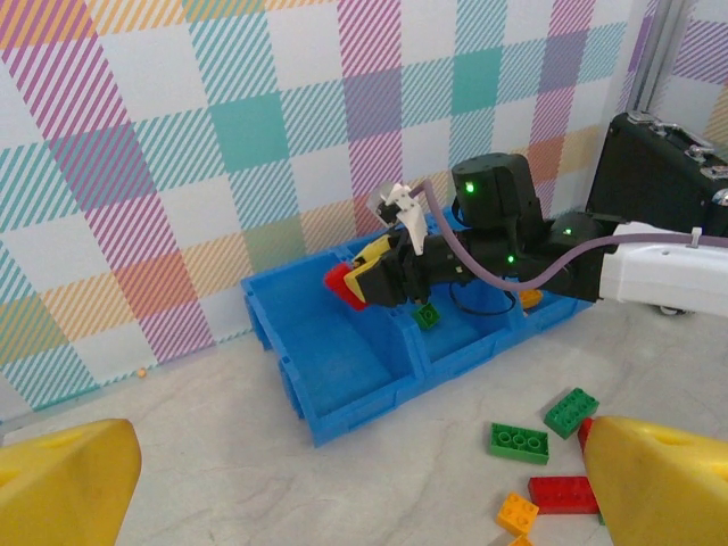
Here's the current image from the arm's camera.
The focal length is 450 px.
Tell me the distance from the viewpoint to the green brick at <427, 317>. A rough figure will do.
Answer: Around 27in
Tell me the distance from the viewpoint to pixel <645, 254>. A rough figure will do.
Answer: Around 14in
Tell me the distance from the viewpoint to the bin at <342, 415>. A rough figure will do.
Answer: Around 20in
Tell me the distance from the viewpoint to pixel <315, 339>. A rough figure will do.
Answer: Around 27in
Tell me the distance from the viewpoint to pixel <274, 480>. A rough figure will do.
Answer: Around 20in
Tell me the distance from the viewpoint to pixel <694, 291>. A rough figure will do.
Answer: Around 14in
